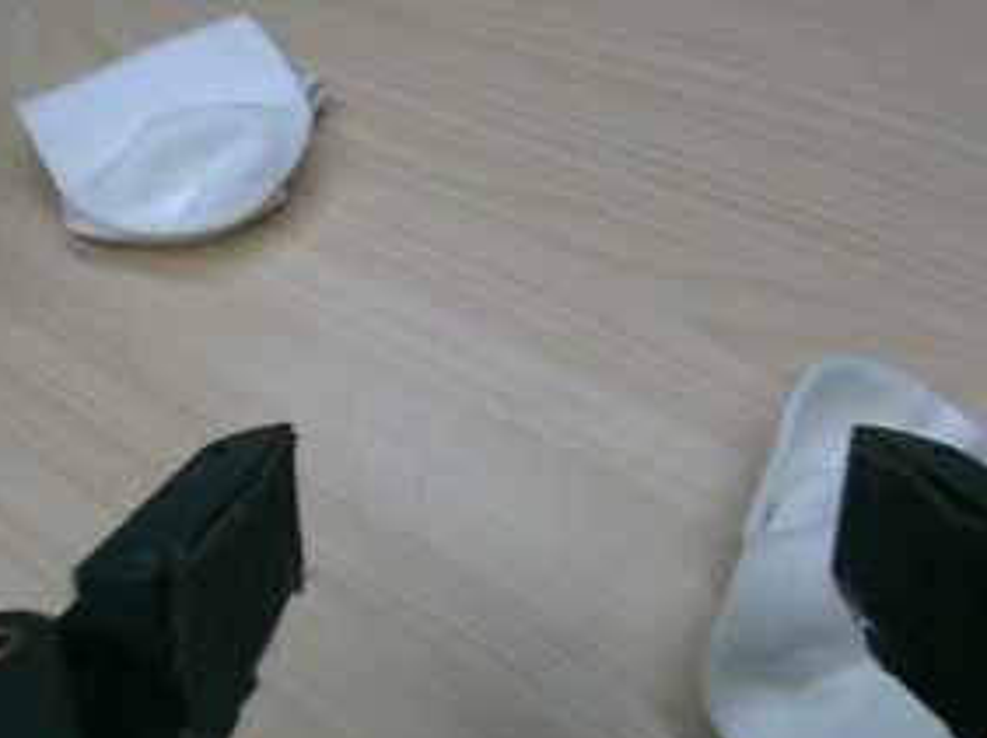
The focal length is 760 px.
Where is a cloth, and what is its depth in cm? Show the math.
Position in the image: (169, 134)
Edges: (59, 191), (324, 80)
Size in the image = √((324 - 59)² + (191 - 80)²) = 287 px
Real size ≈ 9.1 cm
Depth = focal length × real size / size in the image = 760 × 9.1 / 287 = 24.1 cm
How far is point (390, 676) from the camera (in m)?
0.156
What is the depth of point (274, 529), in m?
0.085
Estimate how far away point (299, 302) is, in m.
0.212
